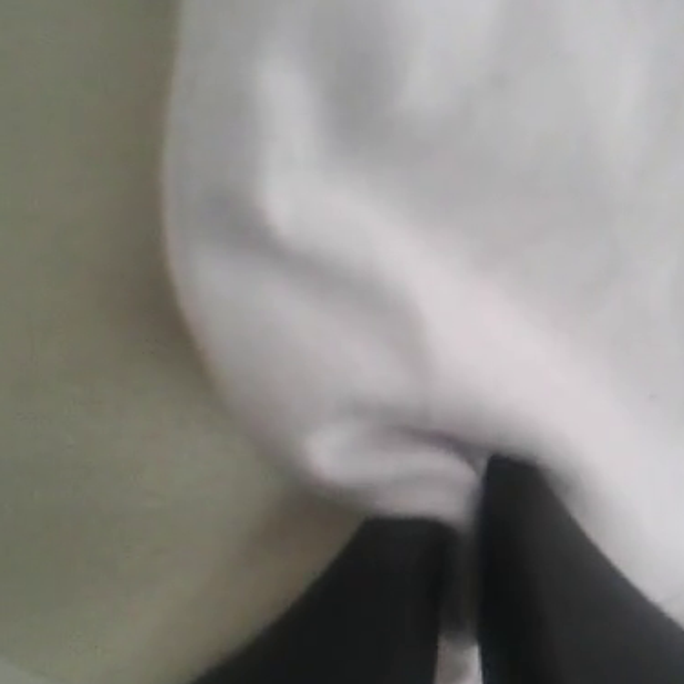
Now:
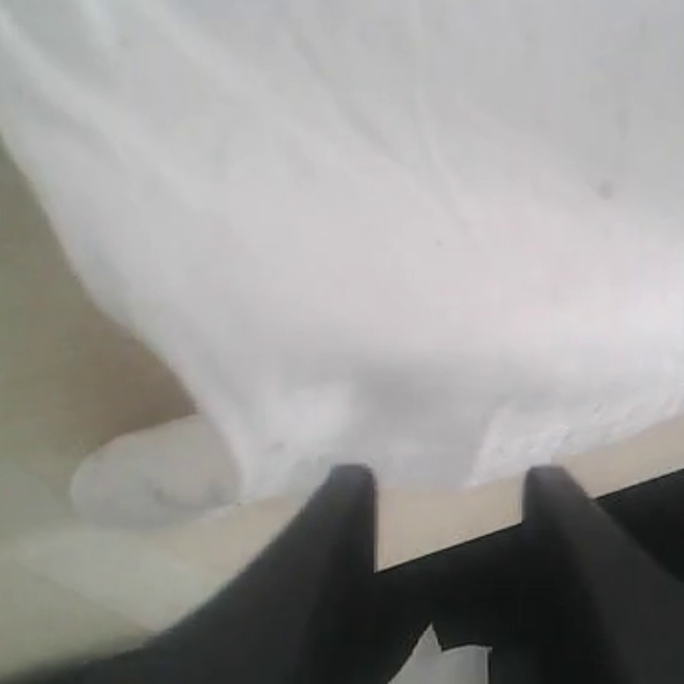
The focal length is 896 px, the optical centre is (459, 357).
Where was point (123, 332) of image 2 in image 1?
[284, 491]
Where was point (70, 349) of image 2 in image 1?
[194, 510]
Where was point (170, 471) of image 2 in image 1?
hidden
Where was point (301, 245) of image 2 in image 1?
[578, 386]
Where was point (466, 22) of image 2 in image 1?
out of view
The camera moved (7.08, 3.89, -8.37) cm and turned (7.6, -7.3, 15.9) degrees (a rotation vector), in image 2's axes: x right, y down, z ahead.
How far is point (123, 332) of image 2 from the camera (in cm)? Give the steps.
Match in image 1: (284, 491)
Lens distortion: small
Without the rotation = (284, 491) rotated by (-7.6, 7.3, -15.9) degrees = (456, 640)
Shift in x = 456 - 123 = 333 px
Pixels from centre = 456 - 459 = -3 px
Depth = (focal length * move right - pixels from centre * move ahead) / shift = (896 * 7.08 - (-3) * (-8.37)) / 333 = (6343.68 - 25.11) / 333 = 6318.57 / 333 = 19.0 cm
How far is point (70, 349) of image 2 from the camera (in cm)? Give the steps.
Match in image 1: (194, 510)
Lens distortion: small
Without the rotation = (194, 510) rotated by (-7.6, 7.3, -15.9) degrees = (374, 682)
Shift in y = 682 - 349 = 333 px
Pixels from centre = 682 - 357 = 325 px
Depth = (focal length * move down - pixels from centre * move ahead) / shift = (896 * 3.89 - 325 * (-8.37)) / 333 = (3485.44 - (-2720.25)) / 333 = 6205.69 / 333 = 18.6 cm
